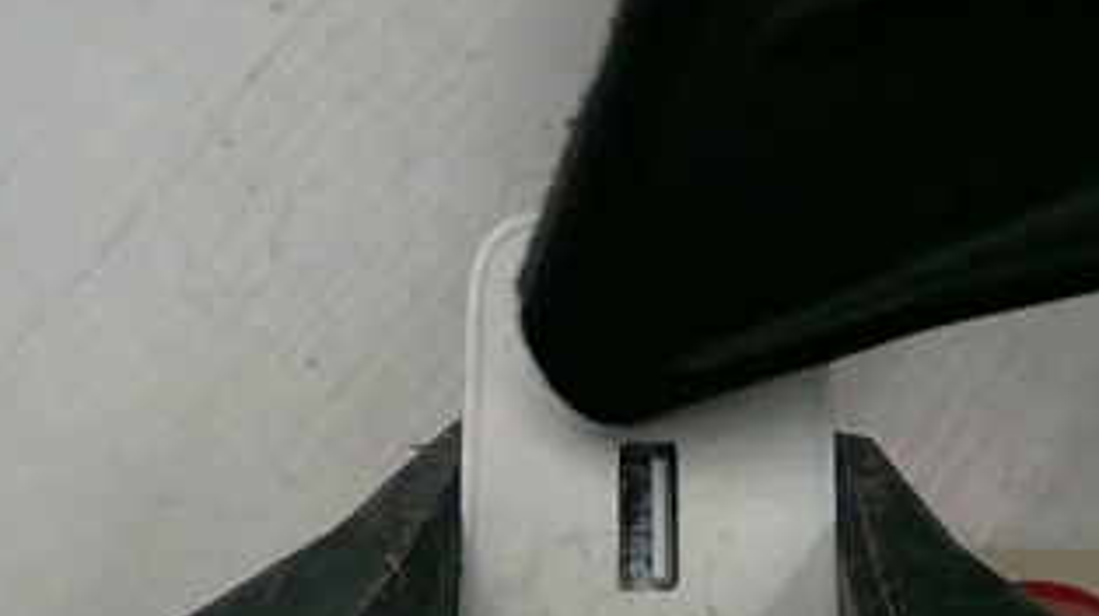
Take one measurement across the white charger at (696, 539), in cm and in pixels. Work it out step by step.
Actual span: about 3.1 cm
Endpoints: (463, 539), (834, 539)
Span in pixels = 834 - 463 = 371 px
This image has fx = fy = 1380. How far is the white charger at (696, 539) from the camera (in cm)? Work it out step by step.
Depth = focal length * actual span / span in pixels = 1380 * 3.1 / 371 = 11.5 cm
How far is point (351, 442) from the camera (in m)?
0.210
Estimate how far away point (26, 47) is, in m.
0.229
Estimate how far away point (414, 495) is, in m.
0.121
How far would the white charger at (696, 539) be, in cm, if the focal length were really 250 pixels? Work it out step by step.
Depth = focal length * actual span / span in pixels = 250 * 3.1 / 371 = 2.1 cm
